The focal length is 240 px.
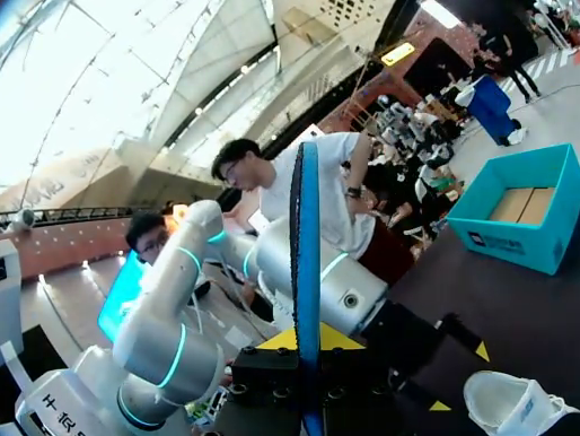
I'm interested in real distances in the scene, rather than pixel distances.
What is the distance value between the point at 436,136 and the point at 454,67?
2.906m

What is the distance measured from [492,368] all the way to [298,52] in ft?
23.913

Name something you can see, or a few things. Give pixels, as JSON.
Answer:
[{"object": "open teal cardboard shoebox", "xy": [521, 214]}, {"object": "white fabric shoe", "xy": [516, 406]}, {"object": "thin black foam insole", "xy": [306, 253]}, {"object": "black tabletop", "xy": [567, 321]}]

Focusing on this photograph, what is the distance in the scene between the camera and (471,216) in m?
0.598

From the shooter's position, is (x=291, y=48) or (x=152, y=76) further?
(x=291, y=48)

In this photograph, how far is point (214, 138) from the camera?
20.310 feet

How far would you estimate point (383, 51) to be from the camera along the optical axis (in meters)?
4.879

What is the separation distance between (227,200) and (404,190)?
6708mm

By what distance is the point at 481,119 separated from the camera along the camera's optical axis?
6.983 ft

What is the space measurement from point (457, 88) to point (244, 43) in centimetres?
498.0

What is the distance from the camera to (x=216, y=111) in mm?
5561

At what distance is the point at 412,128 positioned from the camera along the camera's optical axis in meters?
3.759

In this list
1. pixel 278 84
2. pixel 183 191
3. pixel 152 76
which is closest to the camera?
pixel 152 76

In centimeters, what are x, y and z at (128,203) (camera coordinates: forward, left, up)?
(488.2, 400.7, 42.9)

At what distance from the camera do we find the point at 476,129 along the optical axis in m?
3.274

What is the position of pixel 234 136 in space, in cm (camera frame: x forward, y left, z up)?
(661.7, 166.9, 242.1)

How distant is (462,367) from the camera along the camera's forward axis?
12.64 inches

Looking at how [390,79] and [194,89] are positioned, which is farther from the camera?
[390,79]
